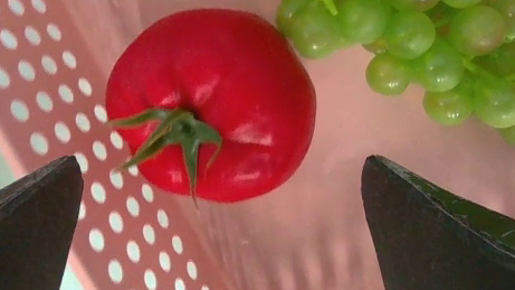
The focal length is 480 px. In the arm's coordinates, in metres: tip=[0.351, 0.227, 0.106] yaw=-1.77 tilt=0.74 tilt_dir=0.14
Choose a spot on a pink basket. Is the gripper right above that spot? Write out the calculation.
Pink basket: at (2, 44)
Where the gripper would land: (239, 149)
Error right in the picture ≈ -0.102 m
Error up in the picture ≈ 0.036 m
Picture right, in the arm's axes = (cos(yaw), sin(yaw)) = (cos(-1.77), sin(-1.77)) = (-0.198, -0.980)
Picture up, in the arm's axes = (-sin(yaw), cos(yaw)) = (0.980, -0.198)
Move = error right × picture right + error up × picture up = -0.102 × (-0.198, -0.980) + 0.036 × (0.980, -0.198) = (0.055, 0.093) m
Target = tip + move = (0.351, 0.227) + (0.055, 0.093) = (0.406, 0.320) m
Length of the move = √(0.055² + 0.093²) = 0.108 m
Lined up (within 0.02 m)? 0.108 ≥ 0.02, so no
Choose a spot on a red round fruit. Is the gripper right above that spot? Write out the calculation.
Red round fruit: at (209, 101)
Where the gripper would land: (239, 149)
Error right in the picture ≈ -0.011 m
Error up in the picture ≈ 0.017 m
Picture right, in the arm's axes = (cos(yaw), sin(yaw)) = (cos(-1.77), sin(-1.77)) = (-0.198, -0.980)
Picture up, in the arm's axes = (-sin(yaw), cos(yaw)) = (0.980, -0.198)
Move = error right × picture right + error up × picture up = -0.011 × (-0.198, -0.980) + 0.017 × (0.980, -0.198) = (0.019, 0.007) m
Target = tip + move = (0.351, 0.227) + (0.019, 0.007) = (0.370, 0.234) m
Length of the move = √(0.019² + 0.007²) = 0.02025 m
Lined up (within 0.02 m)? 0.02025 ≥ 0.02, so no
